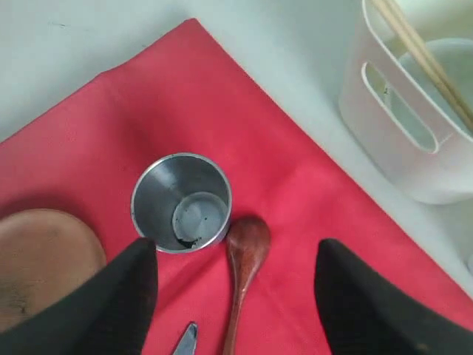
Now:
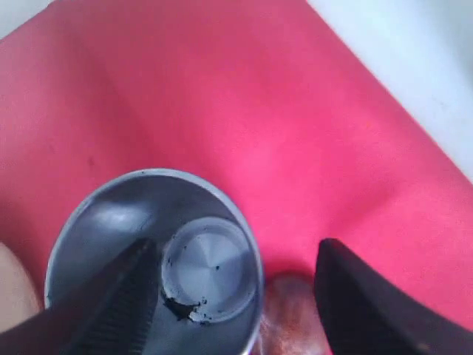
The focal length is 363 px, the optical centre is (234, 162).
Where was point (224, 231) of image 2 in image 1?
[208, 199]
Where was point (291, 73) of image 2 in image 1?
[239, 110]
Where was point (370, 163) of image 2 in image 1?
[284, 154]
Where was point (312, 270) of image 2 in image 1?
[258, 214]
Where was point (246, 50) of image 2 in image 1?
[213, 99]
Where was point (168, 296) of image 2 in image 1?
[178, 238]
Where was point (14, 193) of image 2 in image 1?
[77, 190]
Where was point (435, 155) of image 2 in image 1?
[315, 148]
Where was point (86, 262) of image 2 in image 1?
[144, 203]
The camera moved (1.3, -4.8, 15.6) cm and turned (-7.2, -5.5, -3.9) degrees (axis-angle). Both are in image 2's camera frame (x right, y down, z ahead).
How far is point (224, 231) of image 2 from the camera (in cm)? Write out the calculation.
Same point in image 1: (208, 199)
Lens distortion: small
With the camera's turn undone = (208, 199) rotated by (7.2, 5.5, 3.9) degrees = (242, 153)
Parallax in y = 153 - 231 = -78 px
Pixels from centre = 153 - 162 = -9 px
Depth = (focal length × move down - pixels from centre × move ahead) / parallax = (363 × (-4.8) - (-9) × 15.6) / (-78) = (-1742.4 - (-140.4)) / (-78) = -1602 / (-78) = 20.5 cm
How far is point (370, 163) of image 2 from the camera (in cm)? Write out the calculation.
Same point in image 1: (284, 154)
Lens distortion: small
With the camera's turn undone = (284, 154) rotated by (7.2, 5.5, 3.9) degrees = (323, 112)
Parallax in y = 112 - 163 = -51 px
Pixels from centre = 112 - 162 = -50 px
Depth = (focal length × move down - pixels from centre × move ahead) / parallax = (363 × (-4.8) - (-50) × 15.6) / (-51) = (-1742.4 - (-780)) / (-51) = -962.4 / (-51) = 18.9 cm
